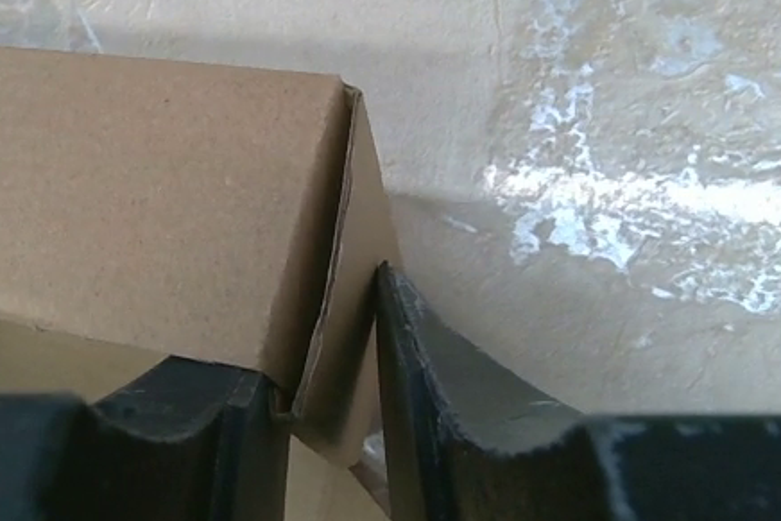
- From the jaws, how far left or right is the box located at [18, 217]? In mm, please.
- I'd say 48 mm left.
